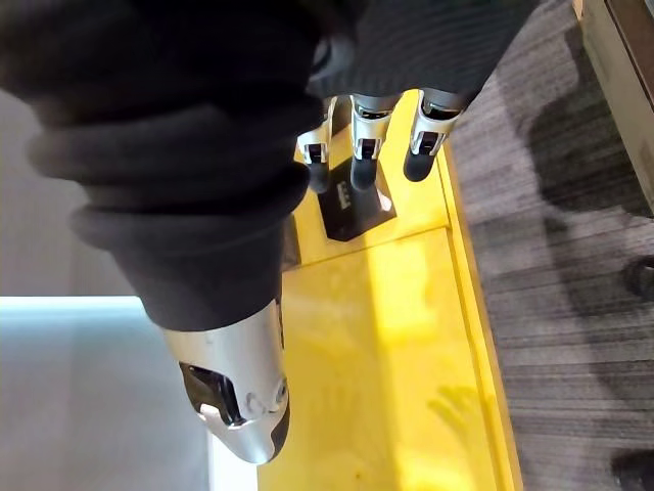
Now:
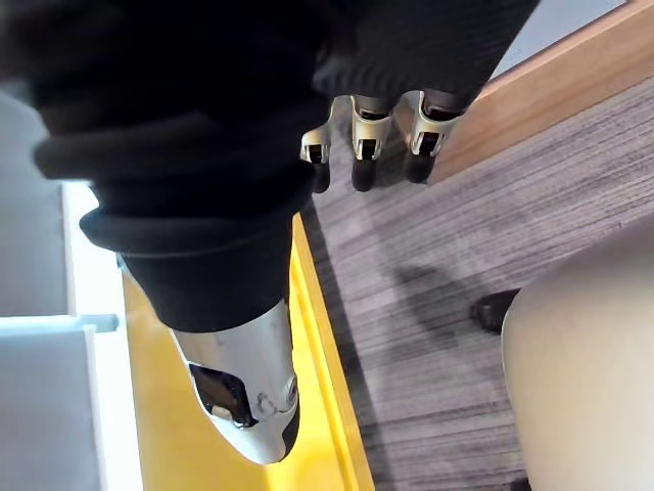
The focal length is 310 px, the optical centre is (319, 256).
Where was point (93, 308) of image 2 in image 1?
hidden
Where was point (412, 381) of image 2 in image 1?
[588, 457]
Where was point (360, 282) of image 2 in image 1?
[526, 322]
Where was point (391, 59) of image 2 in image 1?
on the gripper
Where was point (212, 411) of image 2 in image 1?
on the gripper
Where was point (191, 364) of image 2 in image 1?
on the gripper
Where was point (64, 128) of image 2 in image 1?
on the gripper
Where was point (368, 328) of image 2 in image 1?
[531, 380]
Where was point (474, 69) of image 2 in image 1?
on the gripper
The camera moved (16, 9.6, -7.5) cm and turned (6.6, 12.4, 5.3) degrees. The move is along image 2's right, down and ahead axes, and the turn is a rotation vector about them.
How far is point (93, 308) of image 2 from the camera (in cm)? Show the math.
Match in image 1: hidden, so can't triangulate
Depth ~ 94.1 cm
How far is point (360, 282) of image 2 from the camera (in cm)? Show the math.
Match in image 1: (526, 322)
Lens distortion: small
Corrected for the turn = (526, 322) rotated by (-6.6, -12.4, -5.3) degrees = (450, 336)
Shift in x = 450 - 360 = 90 px
Pixels from centre = 450 - 319 = 131 px
Depth = (focal length * move right - pixels from centre * move ahead) / shift = (310 * 16 - 131 * (-7.5)) / 90 = (4960 - (-982.5)) / 90 = 5942.5 / 90 = 66.0 cm
